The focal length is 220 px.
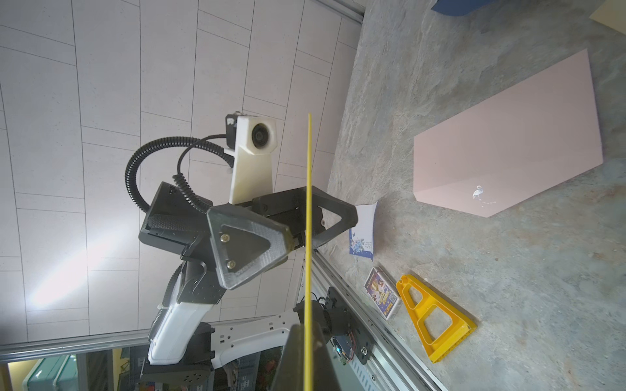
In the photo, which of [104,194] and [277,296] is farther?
[277,296]

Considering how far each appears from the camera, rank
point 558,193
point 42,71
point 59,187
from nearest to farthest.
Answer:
1. point 558,193
2. point 42,71
3. point 59,187

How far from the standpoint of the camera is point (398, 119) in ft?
1.610

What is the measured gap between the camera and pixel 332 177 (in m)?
0.733

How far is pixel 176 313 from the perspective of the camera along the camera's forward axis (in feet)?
1.107

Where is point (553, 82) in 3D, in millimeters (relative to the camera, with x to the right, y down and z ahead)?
(308, -144, 270)

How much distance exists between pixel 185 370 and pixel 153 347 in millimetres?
76

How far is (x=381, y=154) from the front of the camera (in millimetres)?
530

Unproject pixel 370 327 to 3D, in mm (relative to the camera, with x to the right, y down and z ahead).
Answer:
(158, 263, 513)

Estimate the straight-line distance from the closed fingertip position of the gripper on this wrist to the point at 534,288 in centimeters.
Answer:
34.0

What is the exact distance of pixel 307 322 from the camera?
9.3 centimetres

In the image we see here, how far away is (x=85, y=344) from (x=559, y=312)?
1.107 metres

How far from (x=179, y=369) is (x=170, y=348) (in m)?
0.056

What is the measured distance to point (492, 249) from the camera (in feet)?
1.028

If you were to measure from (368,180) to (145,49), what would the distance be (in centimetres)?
63.7

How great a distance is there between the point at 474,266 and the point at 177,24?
803 millimetres

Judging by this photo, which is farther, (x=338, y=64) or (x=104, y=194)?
(x=338, y=64)

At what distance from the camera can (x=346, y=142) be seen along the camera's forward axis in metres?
0.673

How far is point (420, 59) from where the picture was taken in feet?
1.473

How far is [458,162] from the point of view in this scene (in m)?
0.364

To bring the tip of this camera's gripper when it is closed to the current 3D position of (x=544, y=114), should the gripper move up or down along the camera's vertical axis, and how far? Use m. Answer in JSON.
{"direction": "up", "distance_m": 0.160}

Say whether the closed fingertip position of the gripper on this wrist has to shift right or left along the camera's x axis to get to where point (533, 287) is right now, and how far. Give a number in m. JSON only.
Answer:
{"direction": "right", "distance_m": 0.287}

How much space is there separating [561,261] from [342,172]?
1.604ft

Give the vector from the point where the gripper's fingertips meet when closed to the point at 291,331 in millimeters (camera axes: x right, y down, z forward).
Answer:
(-5, -4, -7)

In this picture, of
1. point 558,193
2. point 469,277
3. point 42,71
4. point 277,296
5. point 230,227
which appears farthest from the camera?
point 277,296

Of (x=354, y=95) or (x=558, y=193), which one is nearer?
(x=558, y=193)

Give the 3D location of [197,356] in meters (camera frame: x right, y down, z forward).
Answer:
(-0.207, 0.273, 0.431)
